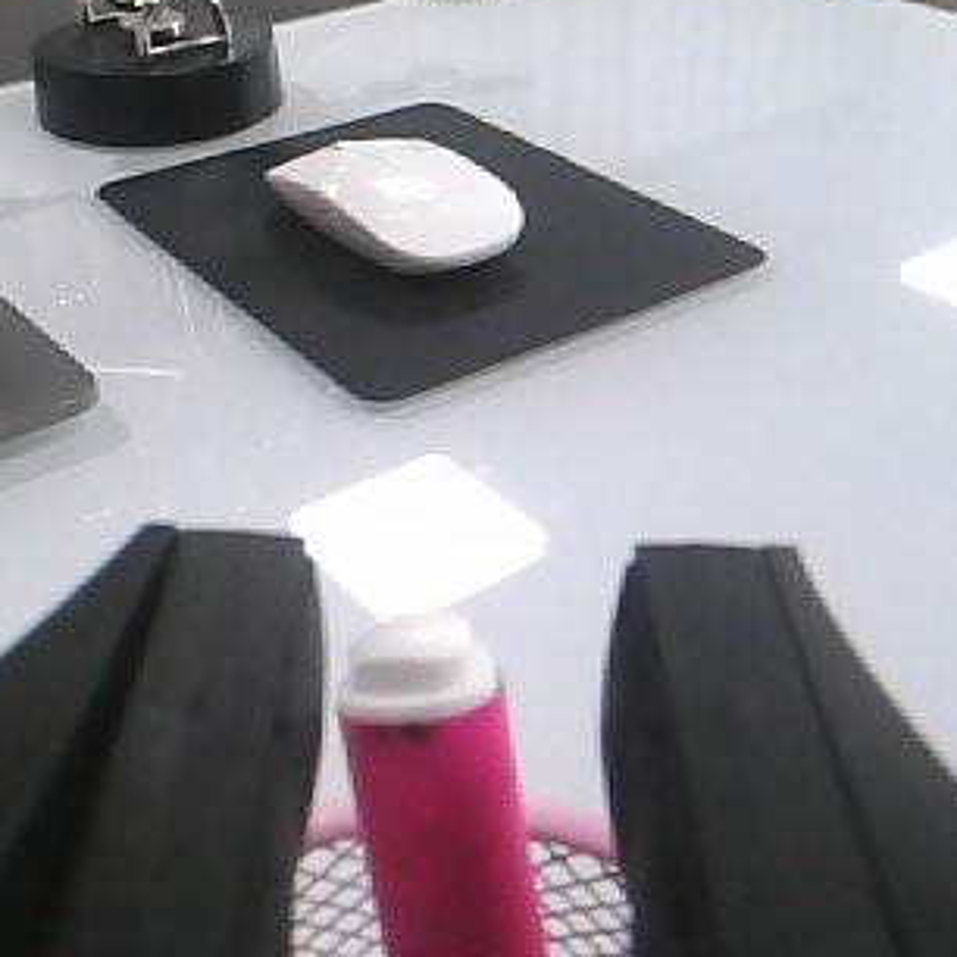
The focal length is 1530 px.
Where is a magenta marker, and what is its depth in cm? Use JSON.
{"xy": [423, 714], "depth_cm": 11.0}
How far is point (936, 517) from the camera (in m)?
0.393
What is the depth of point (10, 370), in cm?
44.7
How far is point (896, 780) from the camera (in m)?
0.087
